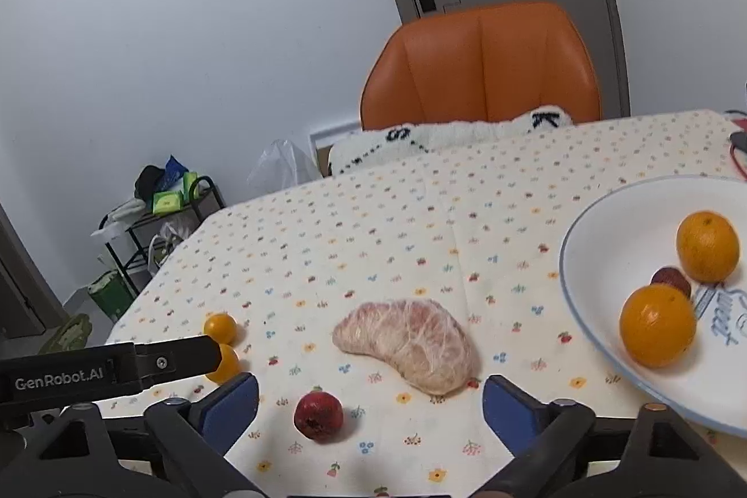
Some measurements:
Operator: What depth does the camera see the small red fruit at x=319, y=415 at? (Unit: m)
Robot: 0.198 m.
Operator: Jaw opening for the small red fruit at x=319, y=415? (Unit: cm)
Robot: 2.6 cm.
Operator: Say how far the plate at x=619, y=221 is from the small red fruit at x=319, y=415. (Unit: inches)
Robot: 8.3 in.
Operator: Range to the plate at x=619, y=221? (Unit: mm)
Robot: 233 mm.
